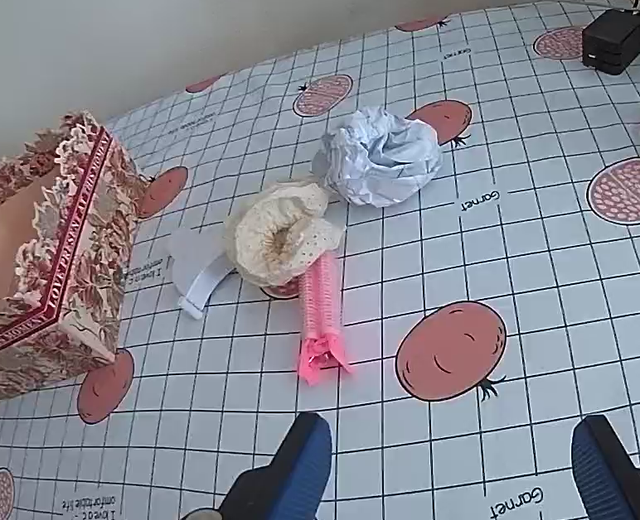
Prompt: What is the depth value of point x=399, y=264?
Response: 358 millimeters

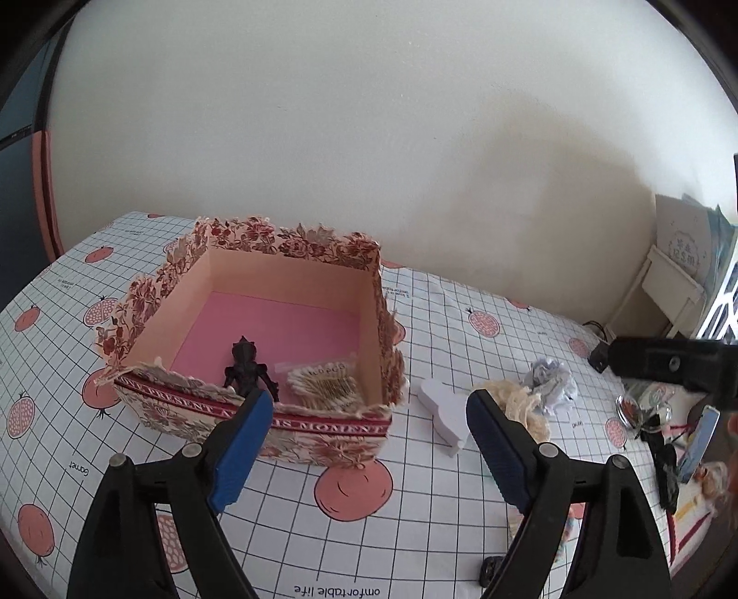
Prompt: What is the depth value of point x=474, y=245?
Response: 566 millimeters

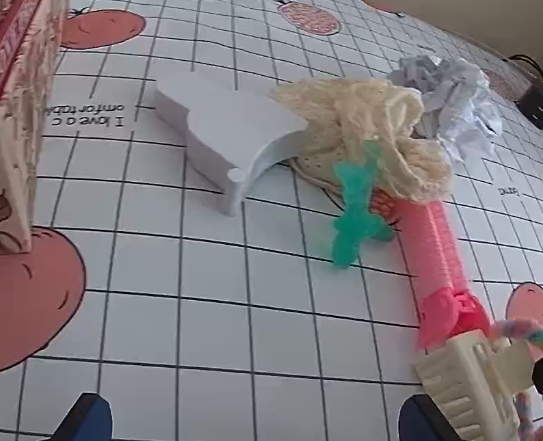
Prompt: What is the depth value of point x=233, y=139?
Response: 197 millimeters

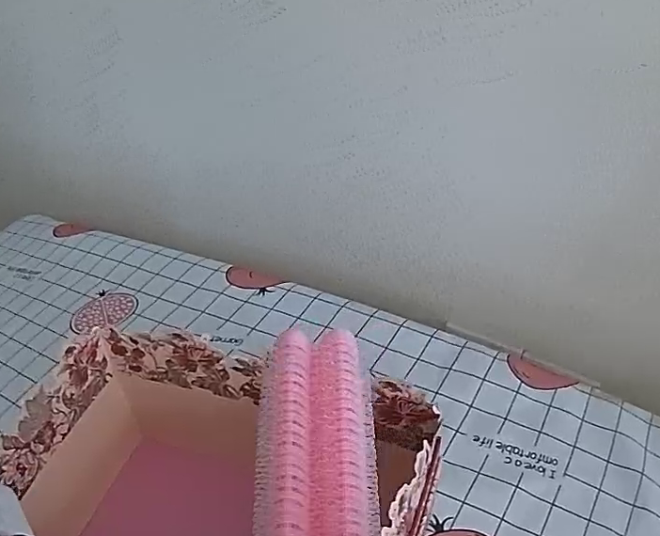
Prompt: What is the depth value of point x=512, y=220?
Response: 485 millimeters

